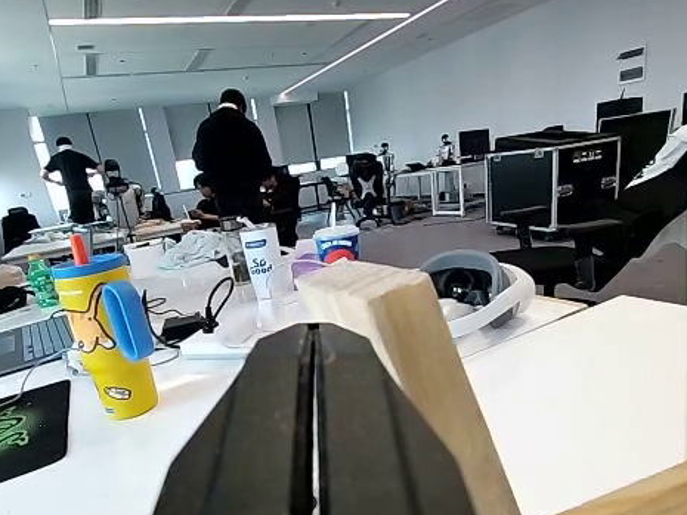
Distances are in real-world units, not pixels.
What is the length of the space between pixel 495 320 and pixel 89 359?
0.562m

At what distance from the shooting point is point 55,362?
2.590 feet

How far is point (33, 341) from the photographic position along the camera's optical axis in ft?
2.943

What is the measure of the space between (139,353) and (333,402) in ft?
1.676

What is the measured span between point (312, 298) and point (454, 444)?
0.051m

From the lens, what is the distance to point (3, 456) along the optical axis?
491 mm

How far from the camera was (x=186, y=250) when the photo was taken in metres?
1.720

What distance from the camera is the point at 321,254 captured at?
89.6cm

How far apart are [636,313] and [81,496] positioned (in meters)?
0.743

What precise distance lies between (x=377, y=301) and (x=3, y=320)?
1456 millimetres

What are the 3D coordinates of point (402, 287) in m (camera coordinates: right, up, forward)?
(0.013, -0.007, 0.102)

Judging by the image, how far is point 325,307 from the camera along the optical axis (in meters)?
0.117

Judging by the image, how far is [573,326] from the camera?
652mm

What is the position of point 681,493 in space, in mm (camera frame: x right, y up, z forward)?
(117, -82, 156)

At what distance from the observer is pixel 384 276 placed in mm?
110

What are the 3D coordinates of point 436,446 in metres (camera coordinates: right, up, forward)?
(0.013, -0.026, 0.061)

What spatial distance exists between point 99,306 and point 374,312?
20.11 inches

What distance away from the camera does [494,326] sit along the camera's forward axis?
2.244 feet
